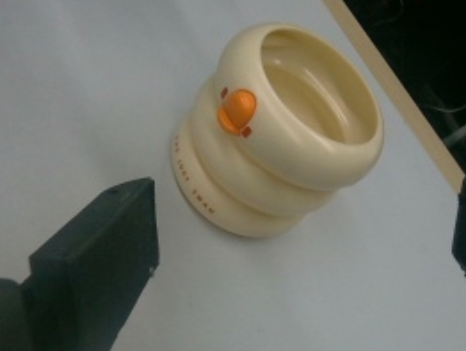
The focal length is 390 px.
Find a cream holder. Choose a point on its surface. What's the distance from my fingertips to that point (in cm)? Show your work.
Where the fingertips would meet: pixel (300, 198), depth ≈ 11.2 cm
Cream holder: pixel (280, 139), depth ≈ 17.3 cm
Ahead = object depth - fingertip depth = 17.3 - 11.2 = 6.1 cm
Right of the fingertips ≈ -0.4 cm
Down from the fingertips ≈ -2.3 cm
Straight-line distance = sqrt(ahead^2 + right^2 + down^2) = sqrt(6.1^2 + (-0.4)^2 + (-2.3)^2) = 6.5 cm
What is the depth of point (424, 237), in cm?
34.7
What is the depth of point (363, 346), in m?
0.253
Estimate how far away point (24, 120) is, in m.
0.211
